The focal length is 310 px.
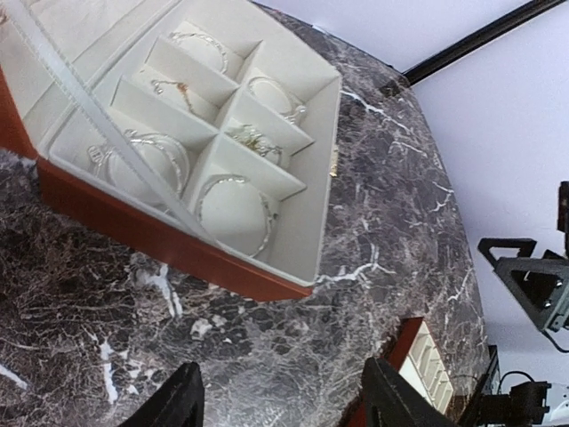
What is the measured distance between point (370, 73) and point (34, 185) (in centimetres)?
53.7

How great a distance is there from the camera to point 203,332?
19.3 centimetres

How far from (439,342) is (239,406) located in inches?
13.45

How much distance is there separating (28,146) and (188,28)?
0.22m

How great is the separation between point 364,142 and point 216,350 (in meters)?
0.32

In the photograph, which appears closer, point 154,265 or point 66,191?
point 66,191

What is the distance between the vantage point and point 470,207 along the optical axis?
63.9cm

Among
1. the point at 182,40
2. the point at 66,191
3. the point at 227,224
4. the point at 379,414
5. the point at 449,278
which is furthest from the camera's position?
the point at 449,278

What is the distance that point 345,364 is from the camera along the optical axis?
263 mm

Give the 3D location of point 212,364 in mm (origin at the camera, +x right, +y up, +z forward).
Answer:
(-45, -102, 189)

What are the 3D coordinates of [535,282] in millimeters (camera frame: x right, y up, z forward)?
(240, -63, 207)

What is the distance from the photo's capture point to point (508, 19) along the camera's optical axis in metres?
0.46

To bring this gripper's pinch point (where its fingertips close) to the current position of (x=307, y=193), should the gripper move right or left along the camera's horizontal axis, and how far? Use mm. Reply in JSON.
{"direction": "right", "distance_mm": 21}

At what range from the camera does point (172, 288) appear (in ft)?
0.62

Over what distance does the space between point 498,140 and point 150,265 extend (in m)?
0.74

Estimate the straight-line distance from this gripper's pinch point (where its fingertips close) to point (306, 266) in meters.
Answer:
0.10

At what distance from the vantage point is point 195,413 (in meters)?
0.07

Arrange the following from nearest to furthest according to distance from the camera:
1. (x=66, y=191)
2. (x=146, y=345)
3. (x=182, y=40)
(x=66, y=191)
(x=146, y=345)
(x=182, y=40)

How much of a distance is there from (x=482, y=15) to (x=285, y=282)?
0.72 meters

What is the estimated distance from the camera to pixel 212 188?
0.23m

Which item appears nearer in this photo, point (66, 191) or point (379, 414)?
point (379, 414)

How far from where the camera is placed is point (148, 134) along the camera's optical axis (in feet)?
0.67

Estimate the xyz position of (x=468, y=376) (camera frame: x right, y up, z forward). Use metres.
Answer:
(0.354, -0.300, 0.434)

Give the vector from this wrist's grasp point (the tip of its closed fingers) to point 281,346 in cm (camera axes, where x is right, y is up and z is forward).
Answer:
(0.1, -5.0, 13.5)

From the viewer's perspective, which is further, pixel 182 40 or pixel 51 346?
pixel 182 40

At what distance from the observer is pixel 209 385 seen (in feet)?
0.60

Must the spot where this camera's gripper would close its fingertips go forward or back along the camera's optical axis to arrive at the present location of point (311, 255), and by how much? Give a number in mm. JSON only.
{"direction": "forward", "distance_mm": 103}
